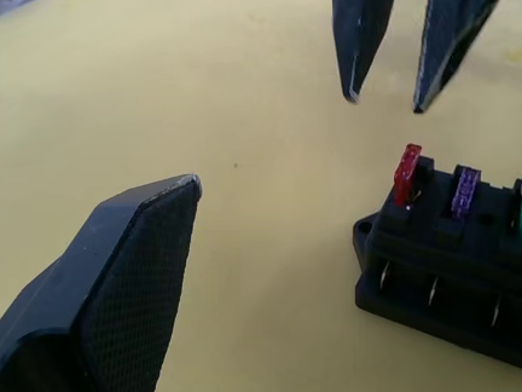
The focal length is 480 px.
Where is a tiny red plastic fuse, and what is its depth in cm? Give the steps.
Pixel: (404, 176)
Edge pixels: (397, 204), (412, 144)
Size in the image = √((412 − 397)² + (204 − 144)²) = 62 px
Physical size ≈ 2.0 cm
Depth = focal length × physical size ÷ size in the image = 480 × 2.0 ÷ 62 = 15.5 cm
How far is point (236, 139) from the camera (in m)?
0.224
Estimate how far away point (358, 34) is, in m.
0.142
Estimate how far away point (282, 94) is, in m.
0.252
